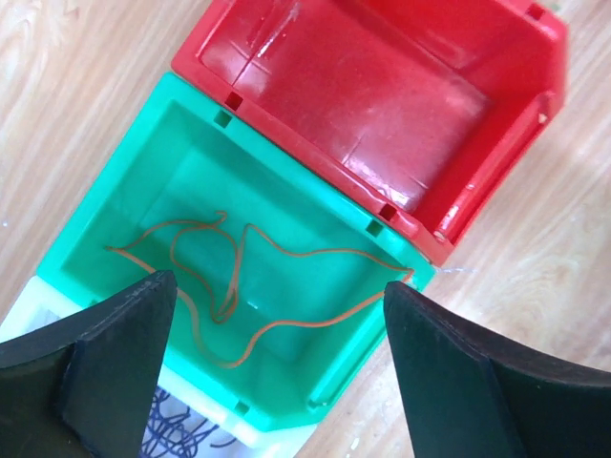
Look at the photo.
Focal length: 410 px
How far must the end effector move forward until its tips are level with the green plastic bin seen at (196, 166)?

12.5 cm

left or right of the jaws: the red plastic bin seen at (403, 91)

Right

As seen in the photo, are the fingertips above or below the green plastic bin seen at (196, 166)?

Below

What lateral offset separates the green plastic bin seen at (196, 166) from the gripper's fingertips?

Left: 5.7 cm

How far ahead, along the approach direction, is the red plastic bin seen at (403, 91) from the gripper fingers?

15.9 cm

